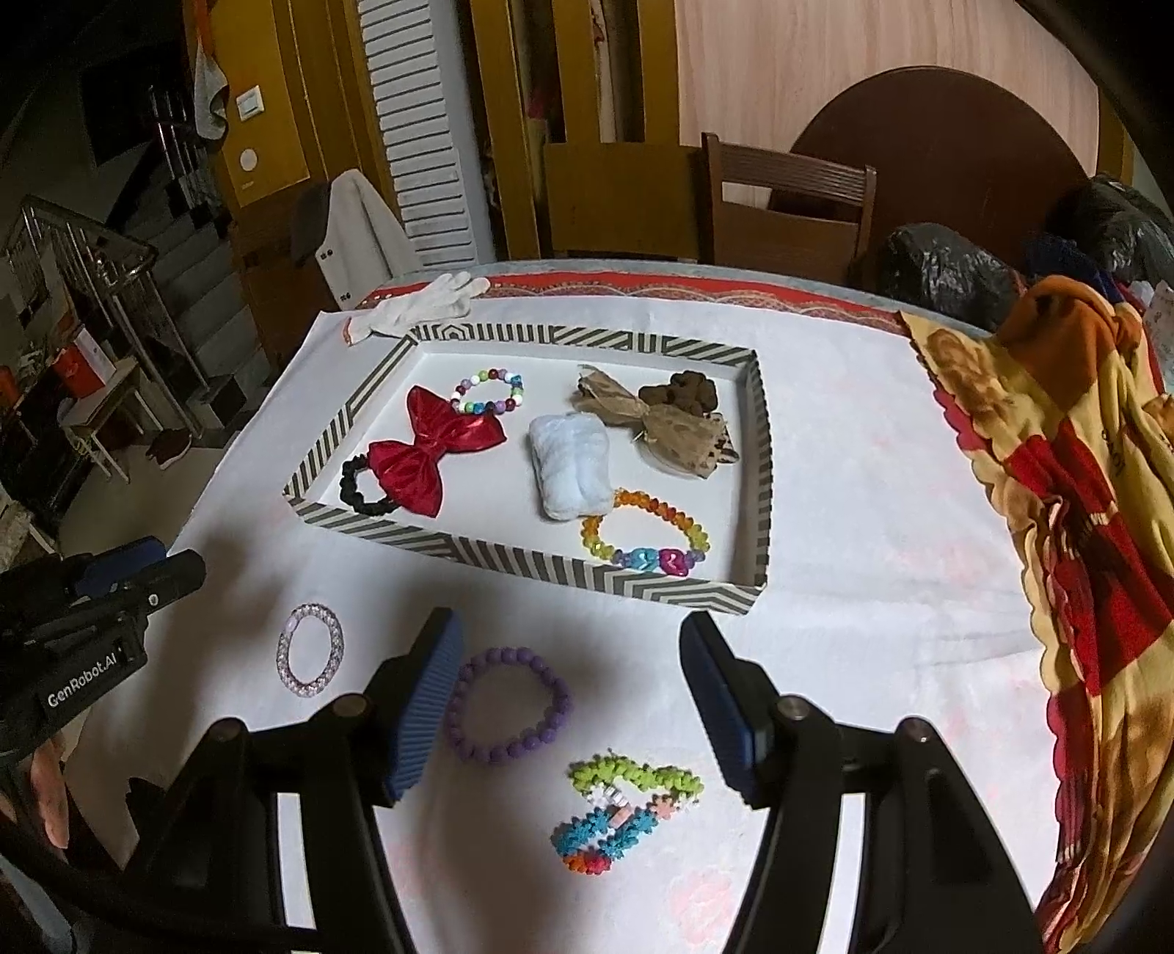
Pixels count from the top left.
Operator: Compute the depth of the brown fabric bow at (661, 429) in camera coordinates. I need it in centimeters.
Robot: Depth: 30.2 centimeters.
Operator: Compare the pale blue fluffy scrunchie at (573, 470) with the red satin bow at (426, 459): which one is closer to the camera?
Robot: That's the pale blue fluffy scrunchie.
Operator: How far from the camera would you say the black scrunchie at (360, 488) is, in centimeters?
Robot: 32.9 centimeters, roughly.
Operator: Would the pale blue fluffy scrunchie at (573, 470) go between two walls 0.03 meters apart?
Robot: No.
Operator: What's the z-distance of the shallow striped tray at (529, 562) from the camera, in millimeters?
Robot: 251 millimeters, roughly.
